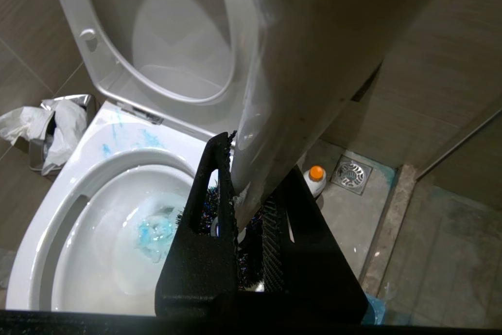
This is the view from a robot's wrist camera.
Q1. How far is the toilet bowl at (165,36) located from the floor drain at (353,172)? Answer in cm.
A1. Approx. 76.1cm.

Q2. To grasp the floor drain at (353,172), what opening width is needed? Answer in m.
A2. Approx. 0.099m.

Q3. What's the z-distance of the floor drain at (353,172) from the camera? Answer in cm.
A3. Approx. 98.0cm.

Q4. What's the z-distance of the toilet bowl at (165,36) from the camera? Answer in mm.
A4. Approx. 455mm.

